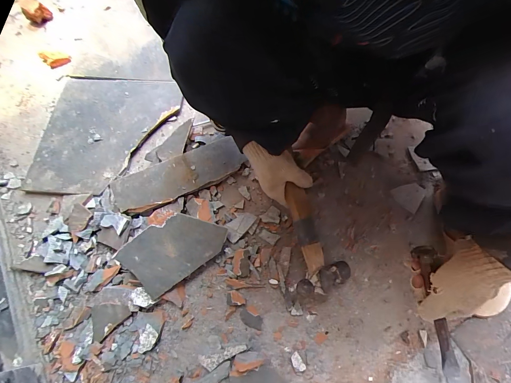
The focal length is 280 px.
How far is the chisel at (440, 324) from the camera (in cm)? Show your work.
Edge pixels: (421, 246), (458, 382)
Actual size ≈ 18.9 cm
Apparent size = √((458 − 421)² + (382 − 246)²) = 141 px
Depth = focal length × actual size ÷ apparent size = 280 × 18.9 ÷ 141 = 37.5 cm
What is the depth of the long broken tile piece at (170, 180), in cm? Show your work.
Edge pixels: (115, 204), (243, 154)
Actual size ≈ 28.2 cm
Apparent size = √((243 − 115)² + (204 − 154)²) = 137 px
Depth = focal length × actual size ÷ apparent size = 280 × 28.2 ÷ 137 = 57.6 cm
